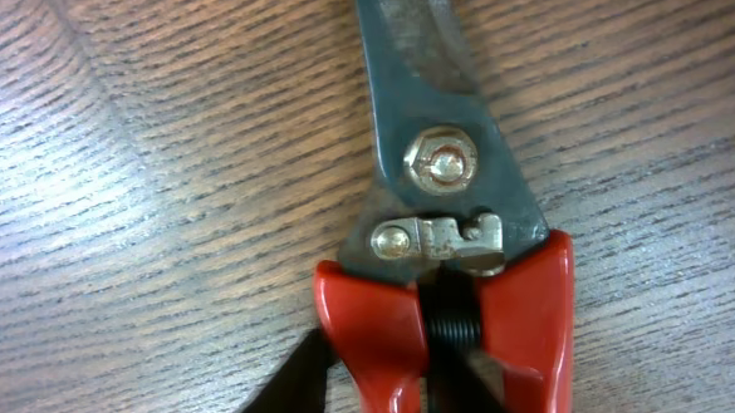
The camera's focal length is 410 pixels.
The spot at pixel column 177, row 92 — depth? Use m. 0.081 m
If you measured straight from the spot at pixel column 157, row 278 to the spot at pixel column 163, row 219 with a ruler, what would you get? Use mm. 15 mm
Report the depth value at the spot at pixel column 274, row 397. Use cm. 6.3 cm
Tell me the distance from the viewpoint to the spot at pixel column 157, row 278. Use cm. 9.3 cm
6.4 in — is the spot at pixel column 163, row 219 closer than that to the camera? yes
